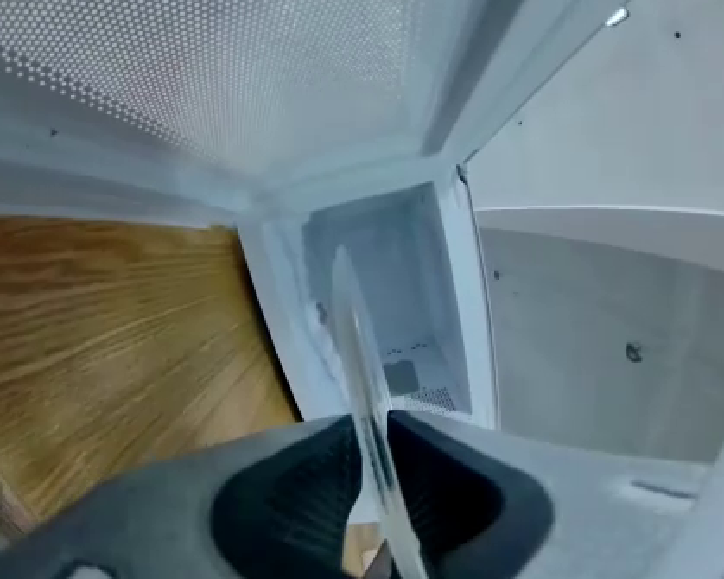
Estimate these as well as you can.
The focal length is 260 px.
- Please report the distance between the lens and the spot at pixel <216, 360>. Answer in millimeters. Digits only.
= 209
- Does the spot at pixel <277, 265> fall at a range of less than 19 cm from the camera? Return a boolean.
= False
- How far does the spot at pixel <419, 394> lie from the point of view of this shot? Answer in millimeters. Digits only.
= 363
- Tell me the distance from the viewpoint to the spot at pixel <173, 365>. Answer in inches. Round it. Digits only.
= 6
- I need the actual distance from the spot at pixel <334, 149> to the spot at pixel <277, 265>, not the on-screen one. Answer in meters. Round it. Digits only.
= 0.15
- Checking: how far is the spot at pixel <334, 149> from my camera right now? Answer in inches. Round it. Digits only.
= 6
